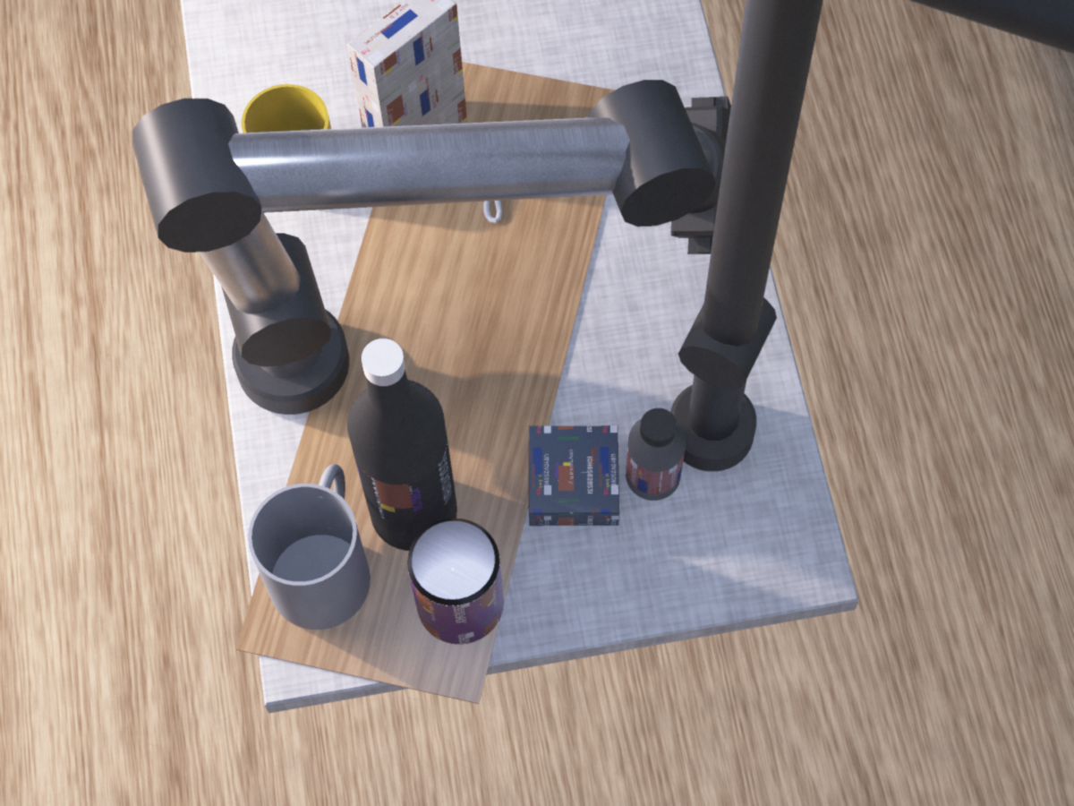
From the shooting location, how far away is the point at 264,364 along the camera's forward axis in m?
1.569

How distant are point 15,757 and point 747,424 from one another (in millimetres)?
1216

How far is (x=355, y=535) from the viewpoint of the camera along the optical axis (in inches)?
58.53

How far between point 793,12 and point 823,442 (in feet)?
5.001

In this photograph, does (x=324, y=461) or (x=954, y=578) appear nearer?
(x=324, y=461)

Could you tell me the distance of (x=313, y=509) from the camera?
5.084 feet

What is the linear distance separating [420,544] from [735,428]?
0.995ft

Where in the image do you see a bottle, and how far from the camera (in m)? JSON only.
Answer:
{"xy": [400, 449], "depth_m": 1.420}

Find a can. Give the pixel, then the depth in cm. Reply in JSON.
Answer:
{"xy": [456, 580], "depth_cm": 147.3}

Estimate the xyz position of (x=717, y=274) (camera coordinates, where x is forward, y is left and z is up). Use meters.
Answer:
(1.354, -0.131, 0.093)

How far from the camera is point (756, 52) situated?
1099mm

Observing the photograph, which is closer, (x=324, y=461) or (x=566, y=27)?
(x=324, y=461)

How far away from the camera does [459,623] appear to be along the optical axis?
1.511 m

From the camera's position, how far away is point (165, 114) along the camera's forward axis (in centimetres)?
134.7

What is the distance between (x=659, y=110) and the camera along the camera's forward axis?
1415 millimetres

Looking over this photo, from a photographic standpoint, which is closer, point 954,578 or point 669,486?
point 669,486

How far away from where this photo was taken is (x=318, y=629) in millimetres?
1572

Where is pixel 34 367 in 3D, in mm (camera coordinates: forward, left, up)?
(2601, 703, 49)

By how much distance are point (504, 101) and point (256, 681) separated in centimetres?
95.3
